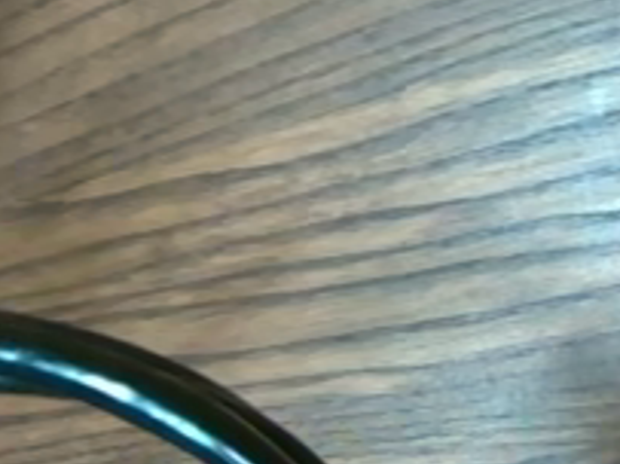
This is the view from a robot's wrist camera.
How far from the camera would you say pixel (575,425) is? Answer in cm.
17.8cm

please estimate depth for pixel (65,62)
Answer in cm.
22.3cm

camera to pixel (80,129) distance pls
Answer in cm.
22.1cm

how far away is pixel (65,62) from pixel (175,105)
Answer in cm.
3.0cm

What's the straight distance from pixel (148,19) over to pixel (560,300)? Answer in cm.
10.5cm

Is pixel (175,105) more in the foreground than pixel (560,300)? Answer yes or no.
no

How far off is pixel (306,398) from whoever took this picture? Answer in cm.
19.9cm

